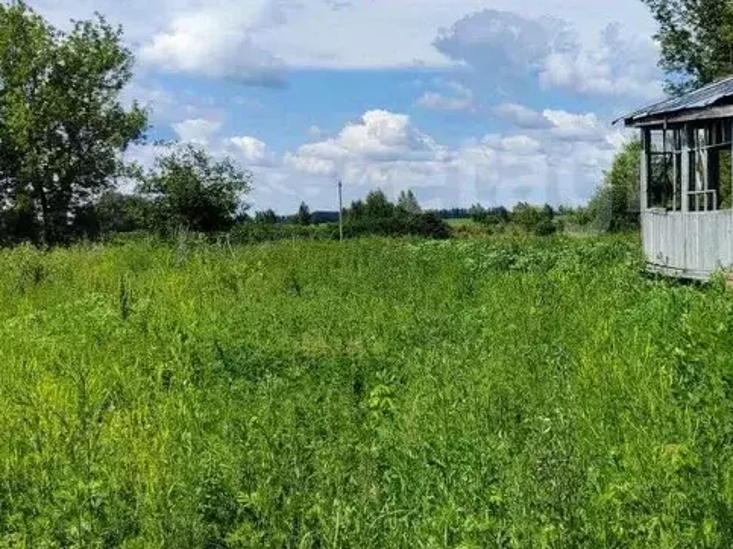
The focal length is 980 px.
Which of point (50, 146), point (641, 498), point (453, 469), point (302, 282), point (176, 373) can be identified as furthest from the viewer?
point (50, 146)

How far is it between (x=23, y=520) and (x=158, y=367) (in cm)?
337

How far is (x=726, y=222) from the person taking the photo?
43.4 feet

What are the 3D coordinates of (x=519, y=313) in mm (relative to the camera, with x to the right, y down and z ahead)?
(1532, 387, 9765)

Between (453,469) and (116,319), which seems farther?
(116,319)

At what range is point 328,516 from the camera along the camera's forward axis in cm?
431

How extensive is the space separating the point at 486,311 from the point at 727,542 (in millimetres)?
6978

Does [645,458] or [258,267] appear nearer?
[645,458]

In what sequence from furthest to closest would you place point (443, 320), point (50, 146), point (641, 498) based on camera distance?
1. point (50, 146)
2. point (443, 320)
3. point (641, 498)

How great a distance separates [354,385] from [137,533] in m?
3.41

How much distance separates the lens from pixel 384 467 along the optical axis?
17.4 ft

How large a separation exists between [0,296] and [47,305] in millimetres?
1534

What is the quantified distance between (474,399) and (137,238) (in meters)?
21.6

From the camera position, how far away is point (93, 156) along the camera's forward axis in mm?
38639

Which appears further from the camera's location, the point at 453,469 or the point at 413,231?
the point at 413,231

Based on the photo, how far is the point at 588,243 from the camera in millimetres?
26525

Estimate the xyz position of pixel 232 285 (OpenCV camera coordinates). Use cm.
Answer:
(-187, 14, 1469)

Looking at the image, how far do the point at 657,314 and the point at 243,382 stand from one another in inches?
153

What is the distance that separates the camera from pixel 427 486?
4.83 meters

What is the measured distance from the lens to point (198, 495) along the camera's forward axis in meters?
4.74

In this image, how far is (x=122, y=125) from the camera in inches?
1537

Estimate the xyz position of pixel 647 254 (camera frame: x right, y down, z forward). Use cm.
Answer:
(483, -33, 1649)

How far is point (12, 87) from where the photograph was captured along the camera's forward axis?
1470 inches
